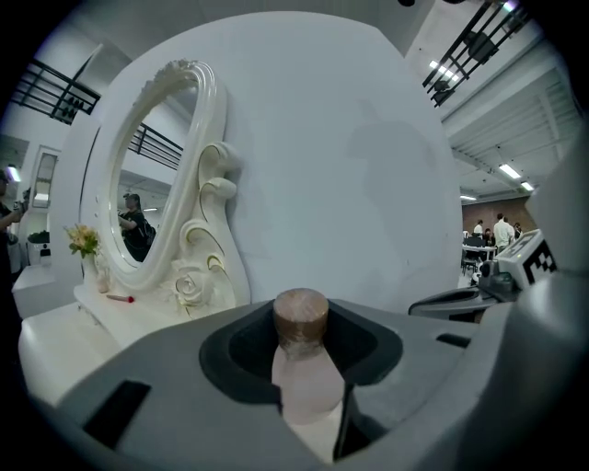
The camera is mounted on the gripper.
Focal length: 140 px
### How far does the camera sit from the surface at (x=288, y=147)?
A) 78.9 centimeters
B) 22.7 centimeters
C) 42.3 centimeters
B

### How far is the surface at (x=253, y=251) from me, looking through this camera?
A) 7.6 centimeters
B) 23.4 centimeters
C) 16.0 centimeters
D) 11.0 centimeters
B

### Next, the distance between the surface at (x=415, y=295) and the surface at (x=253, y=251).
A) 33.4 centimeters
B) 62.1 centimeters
A

